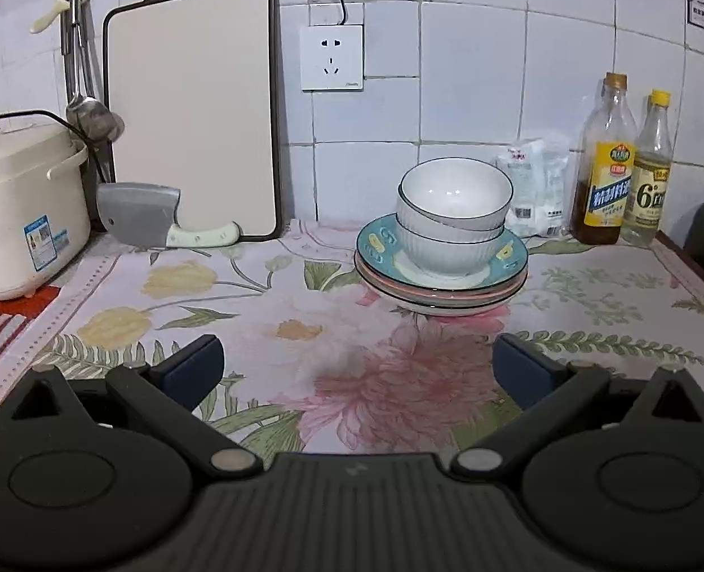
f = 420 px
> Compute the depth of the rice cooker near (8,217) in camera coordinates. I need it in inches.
About 15.5 inches.
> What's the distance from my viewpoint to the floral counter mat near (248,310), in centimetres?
The depth is 45.8 centimetres.
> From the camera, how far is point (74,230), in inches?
Roughly 20.9 inches from the viewpoint.
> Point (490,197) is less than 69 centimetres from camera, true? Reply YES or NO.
YES.
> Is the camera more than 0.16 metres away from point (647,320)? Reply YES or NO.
YES.
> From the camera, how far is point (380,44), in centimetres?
Around 50.0 centimetres.
